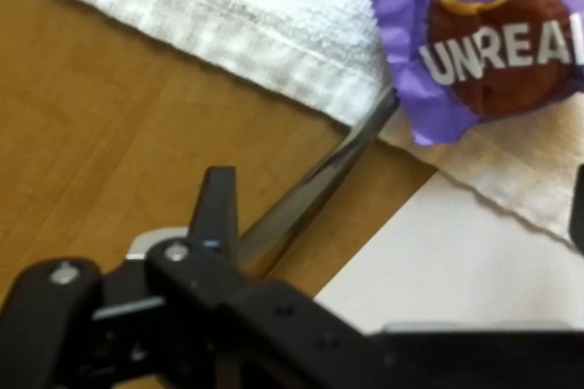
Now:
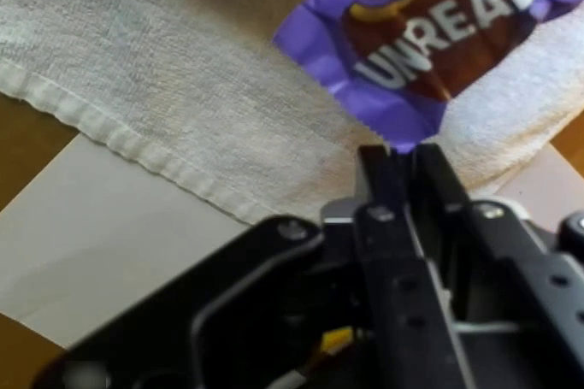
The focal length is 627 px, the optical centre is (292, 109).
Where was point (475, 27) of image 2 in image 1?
moved
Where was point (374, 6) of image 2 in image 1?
moved
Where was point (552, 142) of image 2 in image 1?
out of view
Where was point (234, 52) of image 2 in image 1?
out of view
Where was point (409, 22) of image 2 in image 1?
moved
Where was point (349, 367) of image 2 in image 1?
on the gripper
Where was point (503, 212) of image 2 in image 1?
on the gripper
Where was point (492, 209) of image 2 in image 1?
on the gripper
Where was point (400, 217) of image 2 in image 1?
on the gripper
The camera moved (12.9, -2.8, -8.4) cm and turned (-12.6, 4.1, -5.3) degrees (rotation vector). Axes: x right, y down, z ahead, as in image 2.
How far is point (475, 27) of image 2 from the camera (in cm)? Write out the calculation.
Match in image 1: it moved, so can't triangulate
Depth ~ 13.5 cm
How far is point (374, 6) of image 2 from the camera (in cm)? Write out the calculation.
Match in image 1: it moved, so can't triangulate
Depth ~ 13.4 cm
